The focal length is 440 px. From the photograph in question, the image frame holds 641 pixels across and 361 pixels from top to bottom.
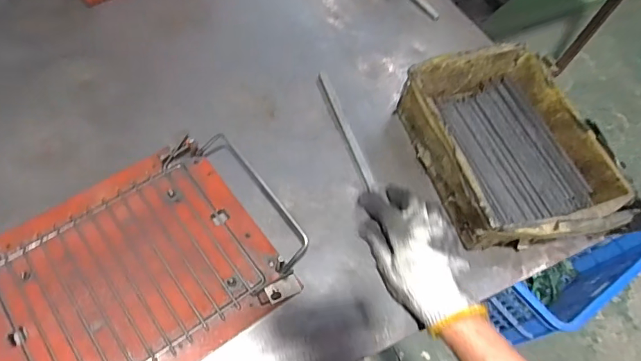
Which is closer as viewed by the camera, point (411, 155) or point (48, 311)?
point (48, 311)

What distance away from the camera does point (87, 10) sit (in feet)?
2.154

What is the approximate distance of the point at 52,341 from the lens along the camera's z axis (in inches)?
15.90

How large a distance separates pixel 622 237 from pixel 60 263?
1.284 m

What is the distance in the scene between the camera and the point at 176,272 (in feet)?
1.518

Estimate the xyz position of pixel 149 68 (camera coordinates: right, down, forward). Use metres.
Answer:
(-0.250, -0.163, 0.619)

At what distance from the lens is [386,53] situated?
2.296 ft

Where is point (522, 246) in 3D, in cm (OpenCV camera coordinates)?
(23.6, 8.0, 55.7)

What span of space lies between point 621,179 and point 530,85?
0.554 ft

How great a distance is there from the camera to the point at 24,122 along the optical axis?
537mm

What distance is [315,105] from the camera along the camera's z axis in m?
0.619

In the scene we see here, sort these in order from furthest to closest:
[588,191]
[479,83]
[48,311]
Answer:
[479,83], [588,191], [48,311]

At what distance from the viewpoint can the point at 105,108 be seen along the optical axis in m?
0.572

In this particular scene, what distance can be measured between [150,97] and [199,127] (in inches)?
3.41

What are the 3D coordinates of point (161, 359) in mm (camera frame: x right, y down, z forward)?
(-161, 181, 415)

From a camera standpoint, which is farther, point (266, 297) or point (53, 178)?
point (53, 178)

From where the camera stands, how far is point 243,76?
2.102 ft

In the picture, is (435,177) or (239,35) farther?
(239,35)

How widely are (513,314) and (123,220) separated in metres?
0.919

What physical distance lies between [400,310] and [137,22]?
561 millimetres

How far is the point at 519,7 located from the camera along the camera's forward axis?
184.8 cm

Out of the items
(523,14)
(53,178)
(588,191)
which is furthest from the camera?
(523,14)

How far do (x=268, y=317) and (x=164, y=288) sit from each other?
117mm
